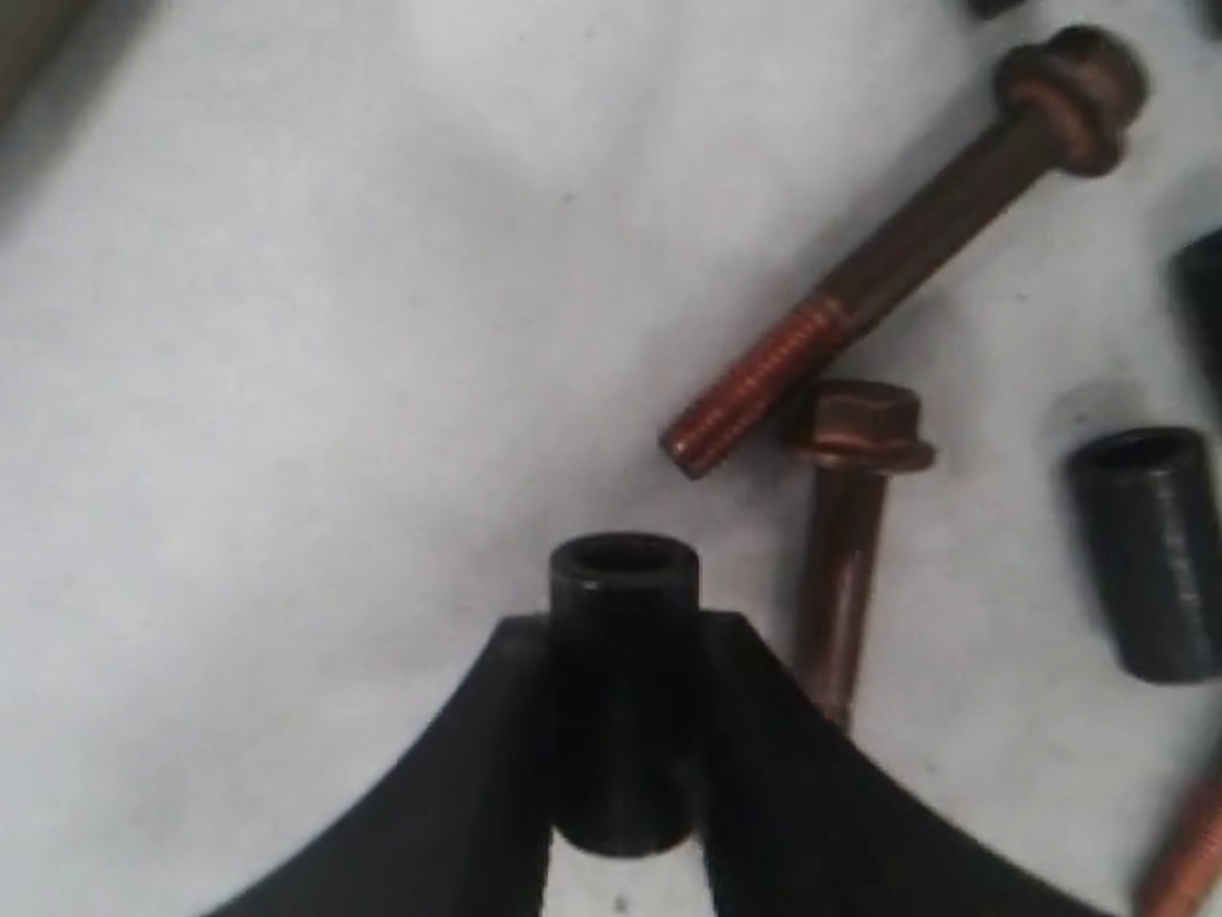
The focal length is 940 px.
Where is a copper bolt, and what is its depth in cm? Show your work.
Pixel: (1072, 94)
Edge pixels: (695, 476), (1123, 48)
Size in pixels = sqrt((1123 - 695)^2 + (476 - 48)^2) = 605 px
Real size: about 8.0 cm
Depth = focal length * real size / size in pixels = 940 * 8.0 / 605 = 12.4 cm
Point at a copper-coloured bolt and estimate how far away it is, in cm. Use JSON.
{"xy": [860, 434], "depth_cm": 12.6}
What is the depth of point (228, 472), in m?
0.126
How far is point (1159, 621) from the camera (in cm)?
13.6
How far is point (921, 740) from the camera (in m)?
0.148
